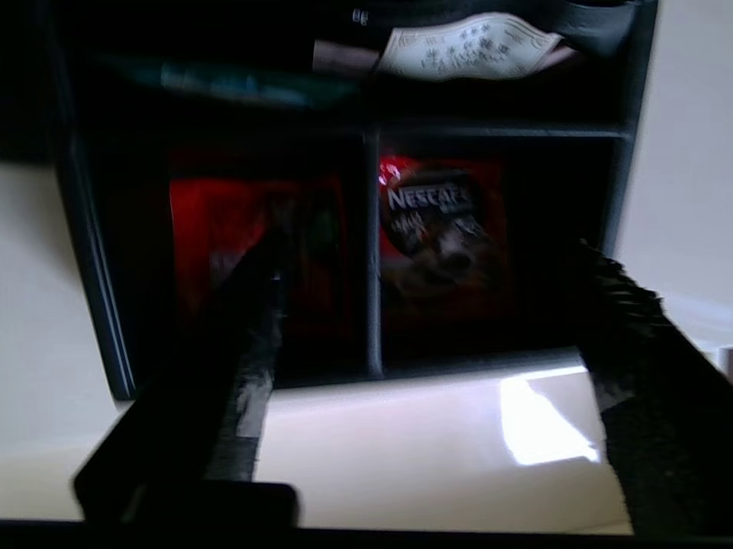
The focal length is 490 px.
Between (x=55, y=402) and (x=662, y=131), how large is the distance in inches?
11.27

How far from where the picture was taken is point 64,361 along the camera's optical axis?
197mm

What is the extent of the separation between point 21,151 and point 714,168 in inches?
11.50

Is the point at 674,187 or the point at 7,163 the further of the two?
the point at 674,187

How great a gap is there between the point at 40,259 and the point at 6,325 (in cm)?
2.9

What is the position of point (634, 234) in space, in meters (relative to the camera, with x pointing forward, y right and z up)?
(0.225, 0.126, 0.019)

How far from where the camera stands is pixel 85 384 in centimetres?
20.0

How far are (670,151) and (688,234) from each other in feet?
0.135

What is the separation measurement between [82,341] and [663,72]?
273 mm

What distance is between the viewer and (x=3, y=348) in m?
0.193

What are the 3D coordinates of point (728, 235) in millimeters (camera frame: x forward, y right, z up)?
(232, 177, 19)

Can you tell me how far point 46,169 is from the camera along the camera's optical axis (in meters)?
0.184

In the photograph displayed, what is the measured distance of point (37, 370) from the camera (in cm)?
19.6

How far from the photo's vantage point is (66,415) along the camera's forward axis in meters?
0.201

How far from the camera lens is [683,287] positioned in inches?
9.18

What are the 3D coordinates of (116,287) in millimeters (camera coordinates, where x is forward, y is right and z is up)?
(141, -71, -4)

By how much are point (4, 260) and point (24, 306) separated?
0.019 metres

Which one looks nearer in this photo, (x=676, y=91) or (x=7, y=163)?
(x=7, y=163)

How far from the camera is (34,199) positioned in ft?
0.609

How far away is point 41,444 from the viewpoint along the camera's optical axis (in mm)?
202
